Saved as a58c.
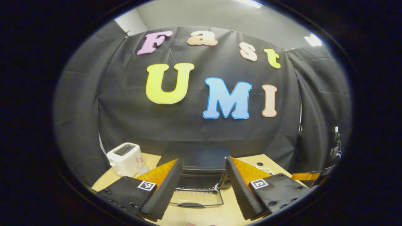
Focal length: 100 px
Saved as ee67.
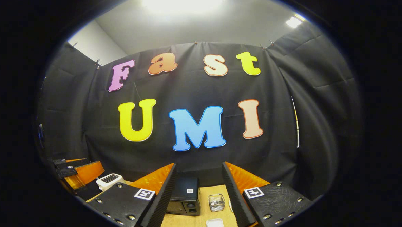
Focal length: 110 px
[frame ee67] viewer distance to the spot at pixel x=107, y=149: 572 millimeters
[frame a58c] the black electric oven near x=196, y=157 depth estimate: 426 millimeters
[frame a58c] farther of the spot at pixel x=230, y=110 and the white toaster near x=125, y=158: The spot at pixel x=230, y=110
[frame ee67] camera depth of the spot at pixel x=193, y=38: 1012 millimeters
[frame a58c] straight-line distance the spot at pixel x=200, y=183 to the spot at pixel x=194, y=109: 522 millimeters
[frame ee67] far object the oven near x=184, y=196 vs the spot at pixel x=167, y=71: The spot at pixel x=167, y=71
